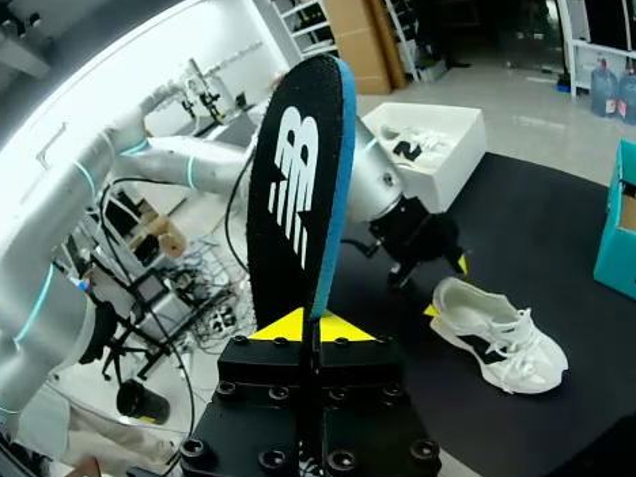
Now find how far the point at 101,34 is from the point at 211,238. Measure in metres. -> ~3.71 m
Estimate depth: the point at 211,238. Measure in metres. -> ~2.62 m
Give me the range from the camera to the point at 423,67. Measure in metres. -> ~2.93 m
